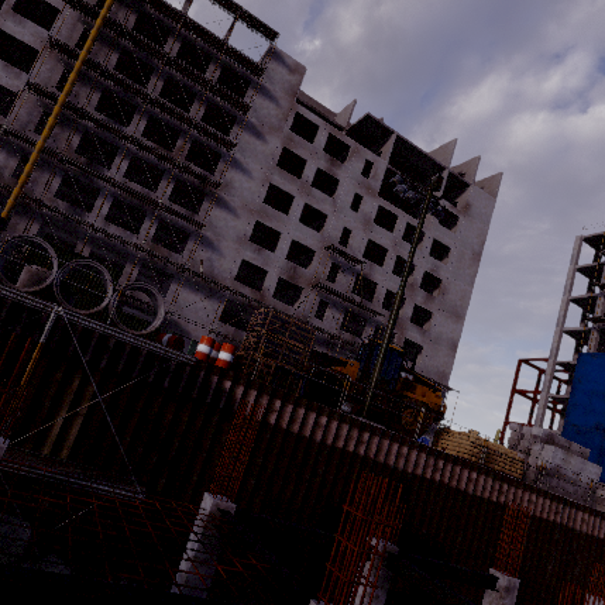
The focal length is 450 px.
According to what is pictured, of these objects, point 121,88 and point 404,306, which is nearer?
point 121,88

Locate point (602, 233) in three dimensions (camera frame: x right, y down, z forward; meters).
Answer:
(34.57, -7.83, 56.79)

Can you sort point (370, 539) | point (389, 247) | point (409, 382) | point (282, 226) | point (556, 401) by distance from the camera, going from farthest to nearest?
point (556, 401), point (389, 247), point (282, 226), point (409, 382), point (370, 539)

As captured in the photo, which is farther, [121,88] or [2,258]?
[121,88]

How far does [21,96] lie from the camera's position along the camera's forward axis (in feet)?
110

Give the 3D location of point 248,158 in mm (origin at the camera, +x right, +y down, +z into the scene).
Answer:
(-5167, -13272, 42452)

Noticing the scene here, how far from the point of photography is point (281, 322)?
55.9ft

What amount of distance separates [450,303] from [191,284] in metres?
30.1

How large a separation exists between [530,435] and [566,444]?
2.10 metres

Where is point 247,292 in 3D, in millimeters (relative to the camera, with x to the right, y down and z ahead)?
(-5185, -830, 41114)

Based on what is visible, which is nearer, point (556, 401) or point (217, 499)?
point (217, 499)

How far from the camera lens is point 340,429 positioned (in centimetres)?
1690

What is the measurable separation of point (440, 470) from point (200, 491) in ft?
33.5

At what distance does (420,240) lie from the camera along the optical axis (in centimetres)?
5325

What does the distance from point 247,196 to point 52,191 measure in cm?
1643

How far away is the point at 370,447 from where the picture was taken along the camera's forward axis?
17.5 m

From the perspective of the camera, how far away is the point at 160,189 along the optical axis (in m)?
38.1

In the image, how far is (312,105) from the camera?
5610 centimetres

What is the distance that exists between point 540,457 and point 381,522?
21.5m

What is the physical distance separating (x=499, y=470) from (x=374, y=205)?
32.6m

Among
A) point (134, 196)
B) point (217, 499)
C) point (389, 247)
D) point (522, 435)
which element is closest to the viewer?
point (217, 499)

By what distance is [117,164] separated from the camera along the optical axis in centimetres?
3655

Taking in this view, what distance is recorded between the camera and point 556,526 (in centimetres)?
2208
